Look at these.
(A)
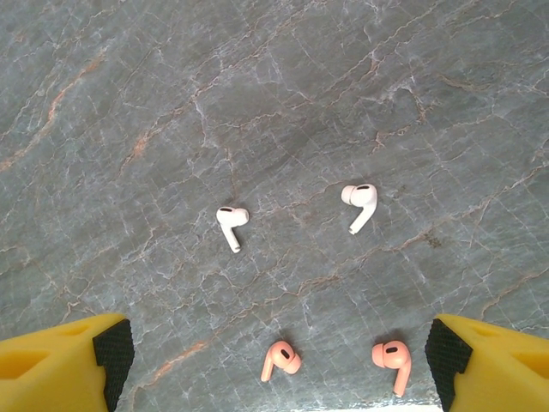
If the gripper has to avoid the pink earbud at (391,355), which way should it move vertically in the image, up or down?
Up.

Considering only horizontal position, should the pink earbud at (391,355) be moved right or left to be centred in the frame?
Left.

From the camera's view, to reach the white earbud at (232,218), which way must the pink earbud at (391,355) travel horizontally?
Left.

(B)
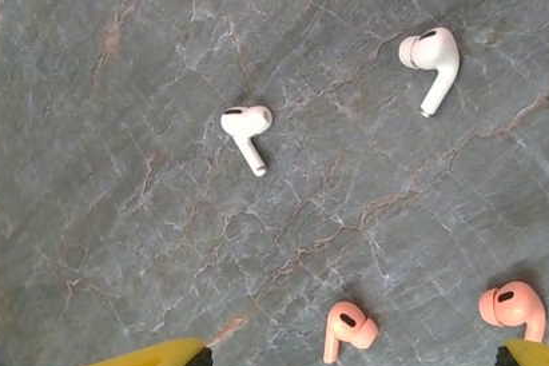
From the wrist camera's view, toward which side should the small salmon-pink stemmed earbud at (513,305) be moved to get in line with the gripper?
Left.

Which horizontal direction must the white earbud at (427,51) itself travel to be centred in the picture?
Left.

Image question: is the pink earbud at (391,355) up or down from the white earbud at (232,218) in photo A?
Down.

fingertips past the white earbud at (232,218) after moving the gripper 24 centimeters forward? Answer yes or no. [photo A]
Yes.

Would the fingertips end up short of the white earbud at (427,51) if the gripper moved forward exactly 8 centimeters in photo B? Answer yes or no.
Yes.

